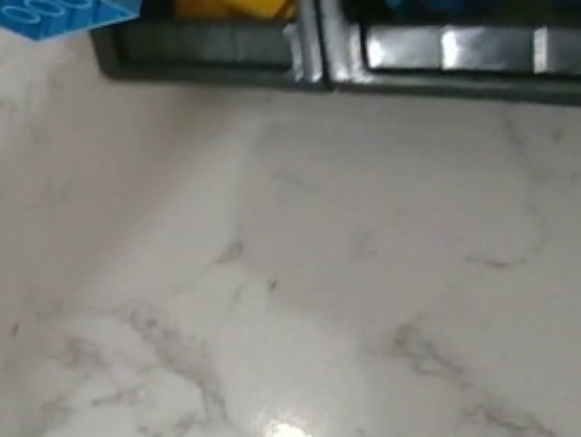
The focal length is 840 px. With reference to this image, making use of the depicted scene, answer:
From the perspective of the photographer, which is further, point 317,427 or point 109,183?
point 109,183

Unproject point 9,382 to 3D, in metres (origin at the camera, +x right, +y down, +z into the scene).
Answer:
(-0.126, 0.074, 0.367)

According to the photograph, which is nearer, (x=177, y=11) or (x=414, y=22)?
(x=414, y=22)

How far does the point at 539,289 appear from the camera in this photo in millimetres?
275

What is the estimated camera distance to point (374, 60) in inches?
11.72

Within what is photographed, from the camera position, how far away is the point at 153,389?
32.9cm

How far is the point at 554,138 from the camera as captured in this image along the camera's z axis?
29.4 cm

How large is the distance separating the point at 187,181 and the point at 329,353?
0.359ft

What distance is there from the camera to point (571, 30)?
258 millimetres

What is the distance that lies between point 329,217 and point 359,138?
0.034 meters

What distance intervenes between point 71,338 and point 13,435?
4.9cm

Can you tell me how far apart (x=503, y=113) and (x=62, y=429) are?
8.52 inches

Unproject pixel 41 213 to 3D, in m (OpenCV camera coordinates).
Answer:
(-0.122, -0.003, 0.403)

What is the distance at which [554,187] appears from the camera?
0.941 feet

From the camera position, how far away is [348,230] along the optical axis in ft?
1.043

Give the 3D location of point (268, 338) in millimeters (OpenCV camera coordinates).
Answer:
(-9, 45, 315)

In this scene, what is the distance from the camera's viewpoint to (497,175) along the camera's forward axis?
11.76 inches

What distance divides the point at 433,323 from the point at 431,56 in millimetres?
91

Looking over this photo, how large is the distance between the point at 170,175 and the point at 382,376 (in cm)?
14.1

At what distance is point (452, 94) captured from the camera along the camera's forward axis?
0.951 feet

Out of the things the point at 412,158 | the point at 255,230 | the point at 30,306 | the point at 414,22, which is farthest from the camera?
the point at 30,306

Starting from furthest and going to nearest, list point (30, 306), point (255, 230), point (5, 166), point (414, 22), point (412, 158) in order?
point (5, 166), point (30, 306), point (255, 230), point (412, 158), point (414, 22)
